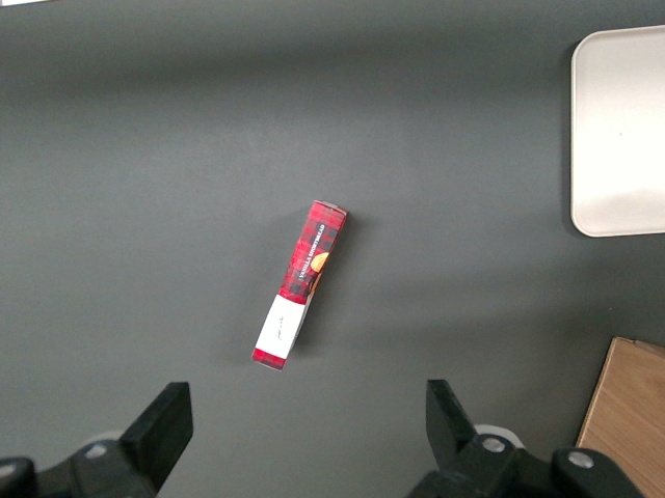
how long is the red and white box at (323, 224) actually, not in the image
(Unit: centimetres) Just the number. 21.3
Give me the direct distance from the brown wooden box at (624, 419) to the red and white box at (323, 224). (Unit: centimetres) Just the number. 46.1
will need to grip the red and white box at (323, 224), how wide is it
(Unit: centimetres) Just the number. 4.1
